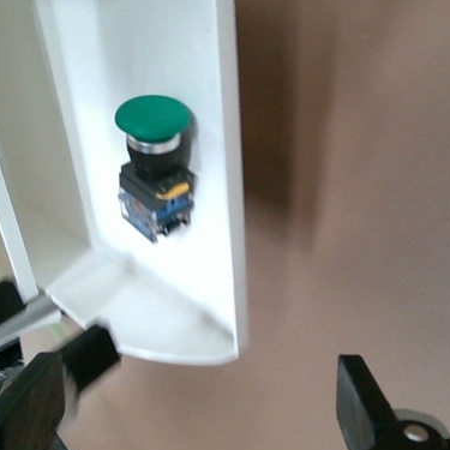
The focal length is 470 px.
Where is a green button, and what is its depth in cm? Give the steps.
Position in the image: (149, 118)
Edge pixels: (115, 118), (190, 118)
Size in the image = 190 - 115 = 75 px
Real size ≈ 3.8 cm
Distance = focal length × real size / size in the image = 470 × 3.8 / 75 = 23.8 cm
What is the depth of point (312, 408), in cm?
40.2
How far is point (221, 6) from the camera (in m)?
0.189
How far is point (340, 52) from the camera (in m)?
0.266
